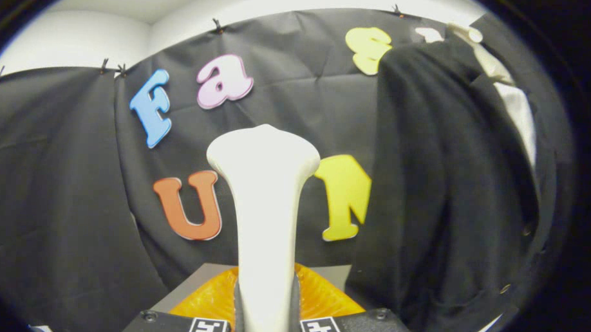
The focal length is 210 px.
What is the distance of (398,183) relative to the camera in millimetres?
216

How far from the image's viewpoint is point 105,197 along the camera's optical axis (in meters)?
0.521

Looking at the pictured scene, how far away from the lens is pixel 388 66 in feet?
0.683

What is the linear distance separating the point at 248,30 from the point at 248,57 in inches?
6.45

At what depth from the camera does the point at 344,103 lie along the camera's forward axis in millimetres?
602

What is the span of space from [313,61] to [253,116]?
11.63 inches

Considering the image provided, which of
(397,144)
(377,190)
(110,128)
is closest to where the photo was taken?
(397,144)

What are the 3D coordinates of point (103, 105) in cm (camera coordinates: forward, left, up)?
(54.6, 78.2, 32.6)

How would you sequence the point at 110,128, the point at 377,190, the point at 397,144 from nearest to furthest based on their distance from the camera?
the point at 397,144, the point at 377,190, the point at 110,128

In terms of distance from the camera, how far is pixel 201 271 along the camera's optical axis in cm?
44.9

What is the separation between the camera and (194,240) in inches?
25.92

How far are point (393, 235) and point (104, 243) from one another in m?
0.860

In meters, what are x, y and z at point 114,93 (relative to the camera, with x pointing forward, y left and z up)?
(0.607, 0.797, 0.415)

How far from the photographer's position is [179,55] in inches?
24.60

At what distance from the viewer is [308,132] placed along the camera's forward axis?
24.54 inches

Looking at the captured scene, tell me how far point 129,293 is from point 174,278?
241mm

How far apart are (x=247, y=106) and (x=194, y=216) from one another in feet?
1.550

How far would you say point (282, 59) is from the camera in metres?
0.615

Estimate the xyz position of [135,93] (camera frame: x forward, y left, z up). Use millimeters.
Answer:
(635, 662, 383)

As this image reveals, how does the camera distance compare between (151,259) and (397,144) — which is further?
(151,259)

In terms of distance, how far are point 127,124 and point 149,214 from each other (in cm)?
45.1

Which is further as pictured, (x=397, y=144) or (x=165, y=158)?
(x=165, y=158)

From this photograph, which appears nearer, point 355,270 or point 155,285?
point 355,270
